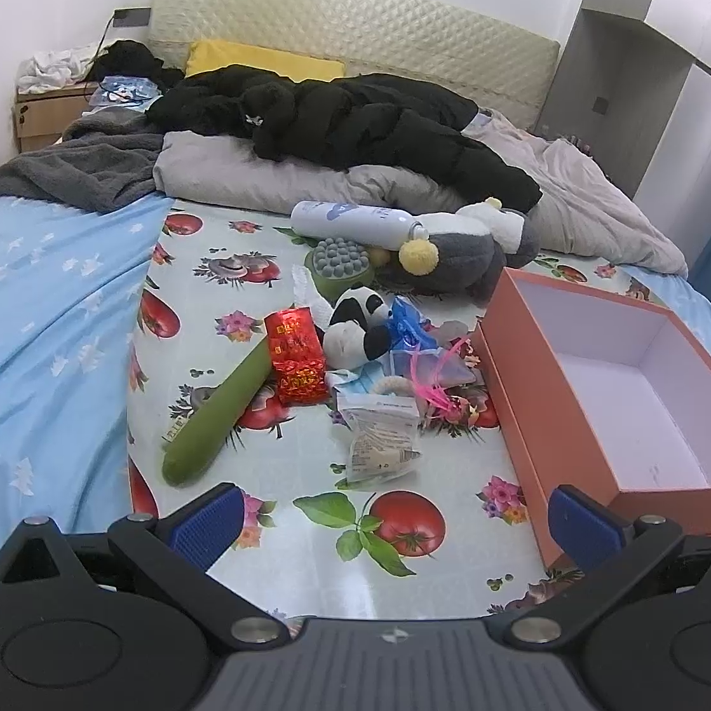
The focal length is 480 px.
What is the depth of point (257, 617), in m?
0.06
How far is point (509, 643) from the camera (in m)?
0.06
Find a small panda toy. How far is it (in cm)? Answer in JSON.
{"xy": [358, 335], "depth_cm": 51.2}
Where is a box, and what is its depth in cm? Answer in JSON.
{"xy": [612, 401], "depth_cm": 62.4}
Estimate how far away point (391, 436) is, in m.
0.45
